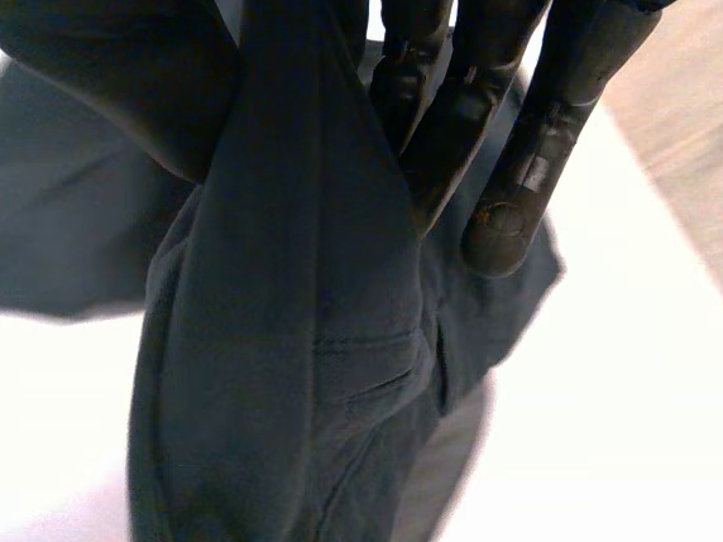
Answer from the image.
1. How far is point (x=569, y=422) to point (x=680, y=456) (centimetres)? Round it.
14
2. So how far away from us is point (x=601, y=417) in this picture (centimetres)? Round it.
39
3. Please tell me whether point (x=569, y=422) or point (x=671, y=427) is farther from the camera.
point (x=671, y=427)
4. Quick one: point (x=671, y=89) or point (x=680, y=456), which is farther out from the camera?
point (x=671, y=89)
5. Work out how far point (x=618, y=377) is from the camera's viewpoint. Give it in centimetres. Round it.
43
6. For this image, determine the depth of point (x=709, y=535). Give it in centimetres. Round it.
40
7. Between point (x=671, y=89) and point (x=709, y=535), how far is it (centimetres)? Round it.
51
